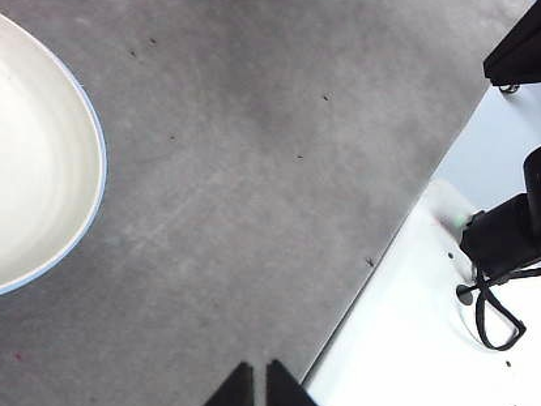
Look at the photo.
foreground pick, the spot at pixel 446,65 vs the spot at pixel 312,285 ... The spot at pixel 312,285
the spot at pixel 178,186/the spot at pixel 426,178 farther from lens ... The spot at pixel 426,178
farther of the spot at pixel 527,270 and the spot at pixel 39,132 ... The spot at pixel 527,270
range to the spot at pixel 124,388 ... 33.8 centimetres
